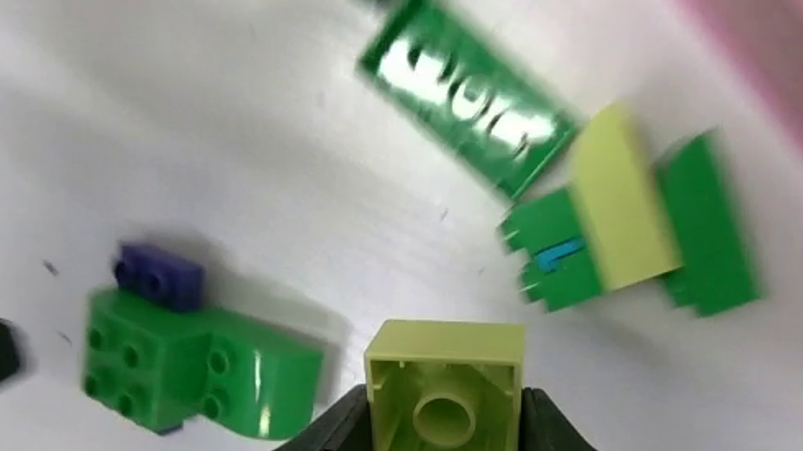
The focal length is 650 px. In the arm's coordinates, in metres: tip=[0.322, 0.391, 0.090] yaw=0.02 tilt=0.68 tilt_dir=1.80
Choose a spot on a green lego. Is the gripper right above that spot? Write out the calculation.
Green lego: at (435, 69)
Going straight down, the gripper lands at: (447, 402)
Gap right in the image: about -0.016 m
Gap up in the image: about 0.084 m
Image right, in the arm's axes = (cos(yaw), sin(yaw)) = (cos(0.02), sin(0.02)) = (1.000, 0.020)
Image up, in the arm's axes = (-sin(yaw), cos(yaw)) = (-0.020, 1.000)
Move = gap right * image right + gap up * image up = -0.016 * (1.000, 0.020) + 0.084 * (-0.020, 1.000) = (-0.018, 0.084) m
New position = tip + move = (0.322, 0.391) + (-0.018, 0.084) = (0.304, 0.475) m
Length of the move = sqrt((-0.018)^2 + 0.084^2) = 0.086 m
Lined up (within 0.02 m)? 0.086 >= 0.02, so no
